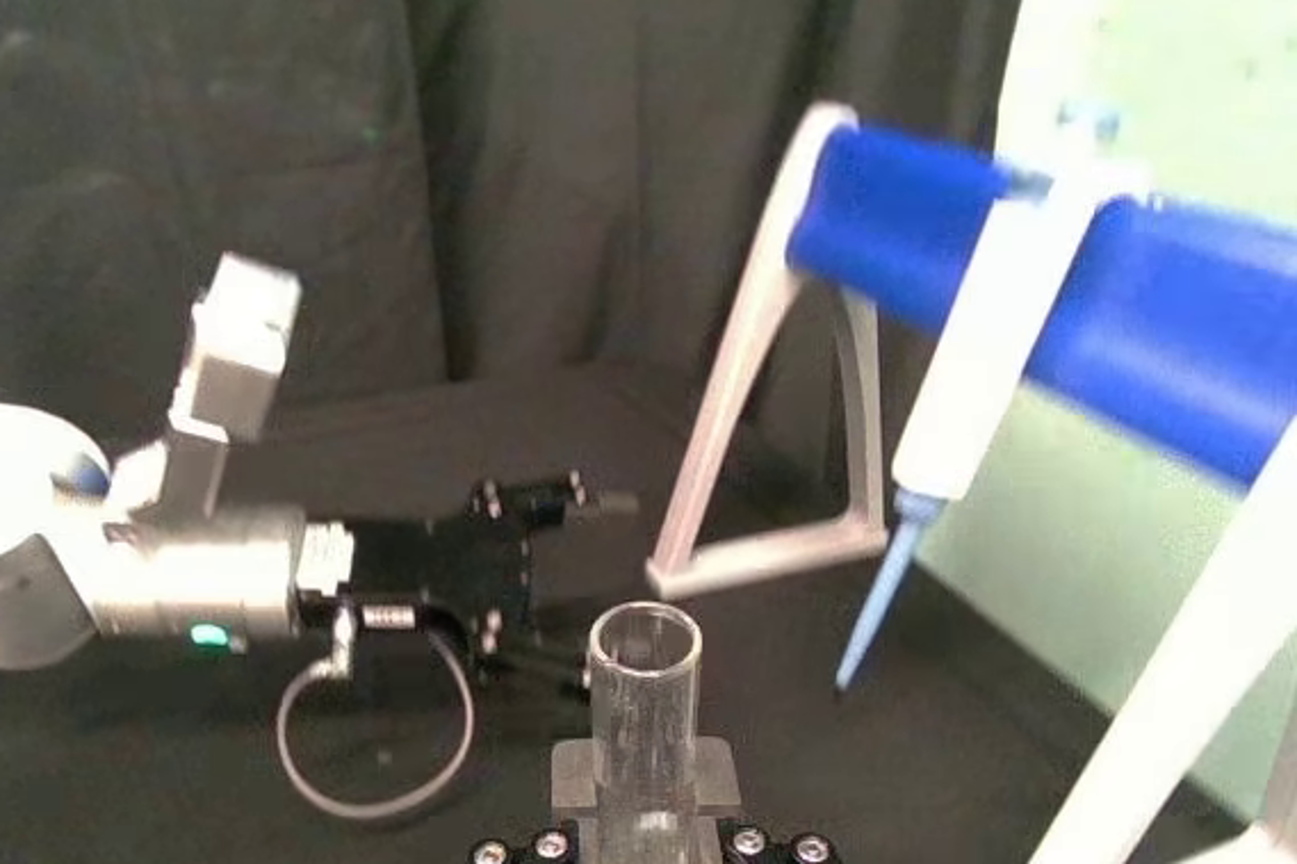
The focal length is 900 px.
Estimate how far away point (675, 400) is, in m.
0.803
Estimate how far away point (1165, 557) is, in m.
0.754
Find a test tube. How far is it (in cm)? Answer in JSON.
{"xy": [643, 641], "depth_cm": 14.2}
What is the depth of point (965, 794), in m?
0.432
